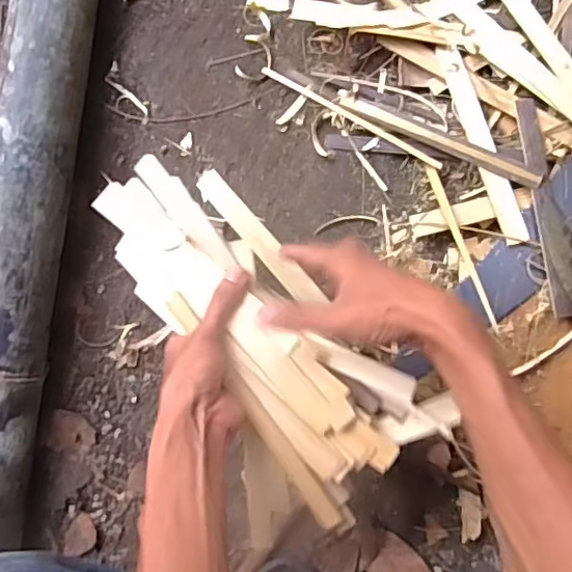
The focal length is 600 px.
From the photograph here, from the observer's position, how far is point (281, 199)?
0.671m

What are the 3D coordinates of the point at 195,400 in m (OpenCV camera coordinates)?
(-0.065, 0.081, 0.475)

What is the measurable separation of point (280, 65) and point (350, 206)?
0.182 meters

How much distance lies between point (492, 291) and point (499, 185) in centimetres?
10.8

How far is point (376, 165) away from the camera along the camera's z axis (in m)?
0.643

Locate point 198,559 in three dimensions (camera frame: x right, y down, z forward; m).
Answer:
(-0.052, 0.167, 0.413)

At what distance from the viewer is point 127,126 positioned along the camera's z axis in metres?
0.700

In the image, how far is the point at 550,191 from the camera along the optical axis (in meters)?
0.584

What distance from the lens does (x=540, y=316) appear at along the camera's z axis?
0.586 metres

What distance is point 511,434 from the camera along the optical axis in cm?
35.1

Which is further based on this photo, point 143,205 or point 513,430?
point 143,205

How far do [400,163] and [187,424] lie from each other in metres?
0.353

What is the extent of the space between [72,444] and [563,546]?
0.524 m

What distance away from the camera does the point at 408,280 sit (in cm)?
39.9

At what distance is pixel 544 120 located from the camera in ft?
1.963

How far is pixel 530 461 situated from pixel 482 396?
0.141ft

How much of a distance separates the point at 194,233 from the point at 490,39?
37.1 centimetres

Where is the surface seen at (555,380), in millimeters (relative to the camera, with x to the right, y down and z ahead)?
(271, 90, 596)

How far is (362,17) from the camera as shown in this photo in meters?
0.610
